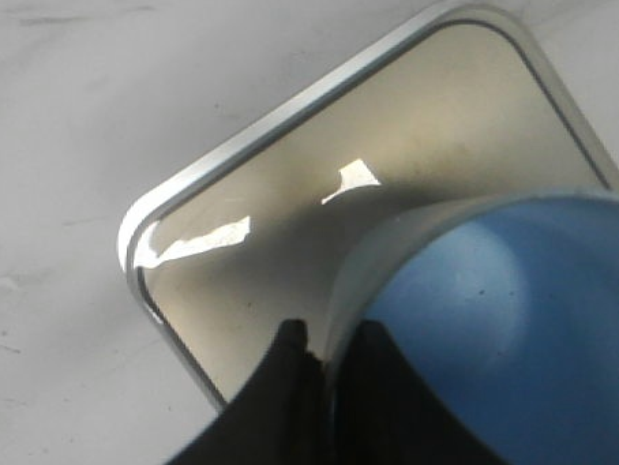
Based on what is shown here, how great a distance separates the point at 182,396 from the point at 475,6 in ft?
0.564

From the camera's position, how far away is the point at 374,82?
19.6 centimetres

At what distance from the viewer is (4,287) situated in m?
0.234

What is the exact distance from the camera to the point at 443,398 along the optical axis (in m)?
0.185

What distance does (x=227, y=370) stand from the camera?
200 mm

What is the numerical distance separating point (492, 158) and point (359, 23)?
0.072 metres

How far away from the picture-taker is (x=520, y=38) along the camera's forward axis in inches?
7.81

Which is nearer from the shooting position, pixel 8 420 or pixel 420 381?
pixel 420 381

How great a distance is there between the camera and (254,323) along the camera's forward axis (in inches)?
7.84

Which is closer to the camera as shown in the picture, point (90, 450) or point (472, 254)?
point (472, 254)

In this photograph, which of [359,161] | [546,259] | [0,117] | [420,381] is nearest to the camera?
[420,381]

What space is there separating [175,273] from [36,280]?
0.065 metres

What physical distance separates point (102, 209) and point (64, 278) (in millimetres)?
27

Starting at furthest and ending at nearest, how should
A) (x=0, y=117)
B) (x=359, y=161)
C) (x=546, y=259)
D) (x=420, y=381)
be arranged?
(x=0, y=117)
(x=359, y=161)
(x=546, y=259)
(x=420, y=381)

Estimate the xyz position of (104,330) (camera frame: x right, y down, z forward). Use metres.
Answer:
(-0.071, 0.034, 0.236)

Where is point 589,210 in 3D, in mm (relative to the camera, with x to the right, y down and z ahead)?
(67, -5, 157)

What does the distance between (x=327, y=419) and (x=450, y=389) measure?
0.084m

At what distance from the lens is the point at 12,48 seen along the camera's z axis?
0.229m

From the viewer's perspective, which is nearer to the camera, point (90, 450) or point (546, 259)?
point (546, 259)

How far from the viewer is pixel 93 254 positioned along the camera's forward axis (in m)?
0.234

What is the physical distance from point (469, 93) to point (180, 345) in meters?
0.114

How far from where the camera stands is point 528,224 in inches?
6.77

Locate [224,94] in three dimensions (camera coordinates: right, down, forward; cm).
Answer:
(-2.9, -4.8, 23.1)
